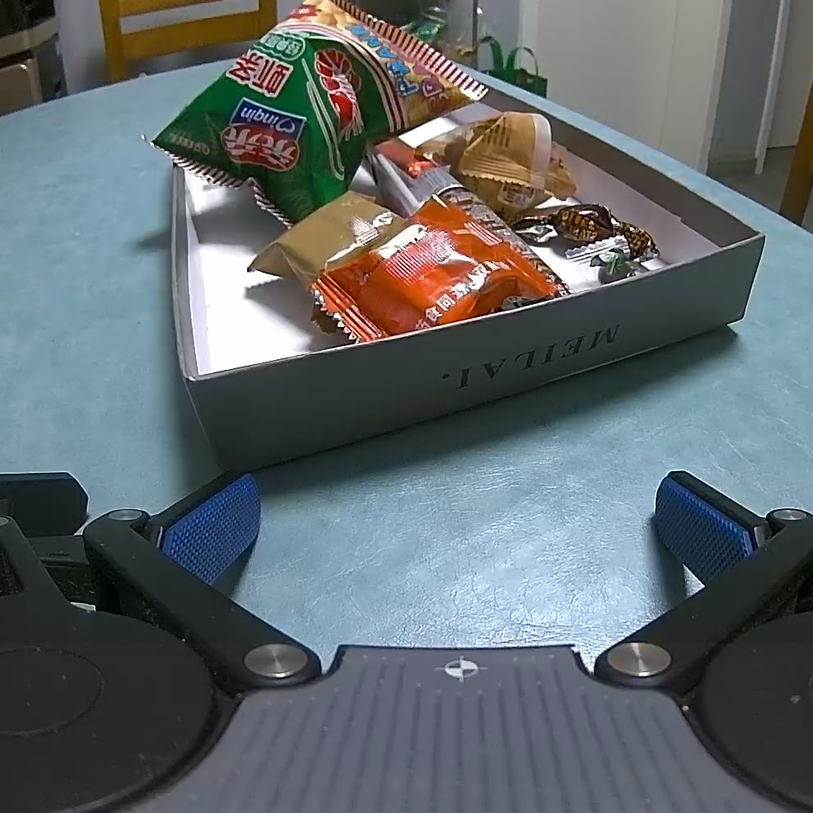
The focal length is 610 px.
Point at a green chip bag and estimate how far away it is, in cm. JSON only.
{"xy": [334, 77], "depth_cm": 25.1}
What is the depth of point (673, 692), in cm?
5.2
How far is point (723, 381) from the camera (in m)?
0.194
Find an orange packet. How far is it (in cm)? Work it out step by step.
Location: (445, 270)
Edge pixels: (314, 292), (509, 243)
Apparent span = √((509 − 314)² + (292 − 243)²) = 201 px
True span ≈ 6.8 cm
Depth = focal length × true span ÷ apparent span = 610 × 6.8 ÷ 201 = 20.6 cm
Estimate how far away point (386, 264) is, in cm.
19.0
